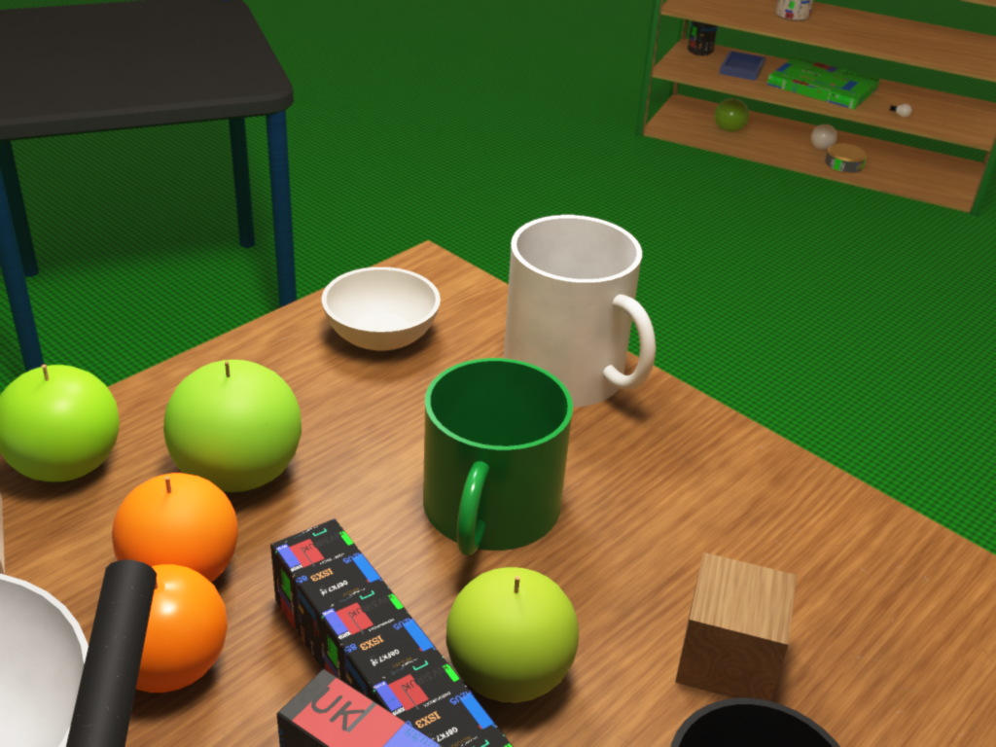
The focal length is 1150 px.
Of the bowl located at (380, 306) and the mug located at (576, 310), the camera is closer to the mug.
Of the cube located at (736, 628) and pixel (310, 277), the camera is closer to the cube located at (736, 628).
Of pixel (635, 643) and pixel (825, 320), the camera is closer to pixel (635, 643).
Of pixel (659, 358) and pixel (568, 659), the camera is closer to pixel (568, 659).
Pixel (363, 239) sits 217cm from the camera.
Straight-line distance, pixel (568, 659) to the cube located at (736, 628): 9cm.
